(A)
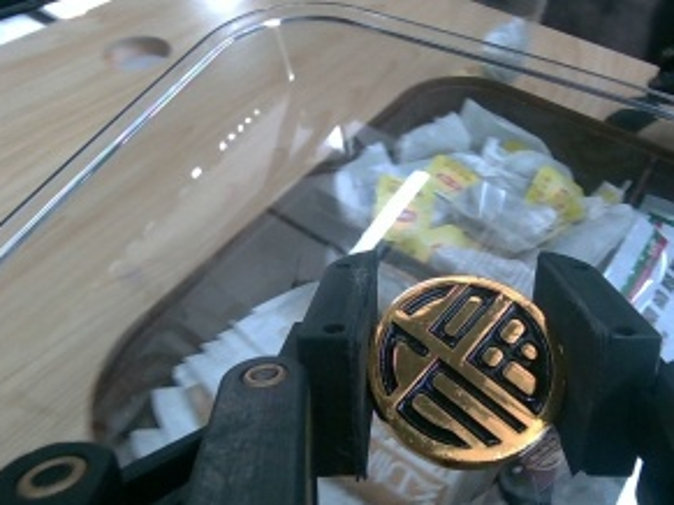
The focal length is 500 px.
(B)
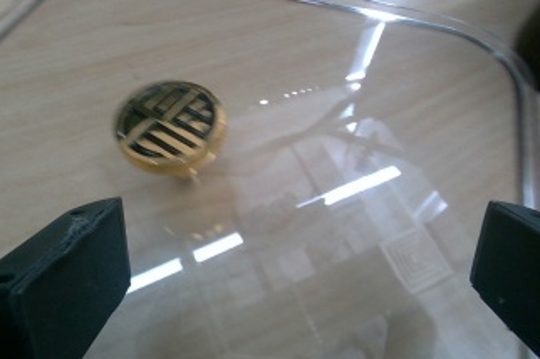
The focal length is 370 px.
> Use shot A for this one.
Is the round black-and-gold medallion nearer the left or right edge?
right
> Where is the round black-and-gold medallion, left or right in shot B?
left
